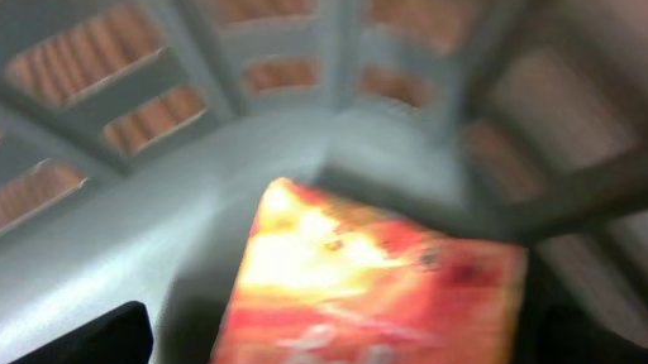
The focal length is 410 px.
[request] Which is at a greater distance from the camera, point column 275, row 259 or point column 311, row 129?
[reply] point column 311, row 129
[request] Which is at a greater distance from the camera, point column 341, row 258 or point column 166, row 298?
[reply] point column 166, row 298
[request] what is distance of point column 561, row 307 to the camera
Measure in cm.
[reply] 8.9
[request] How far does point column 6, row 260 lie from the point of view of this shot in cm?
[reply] 10.7
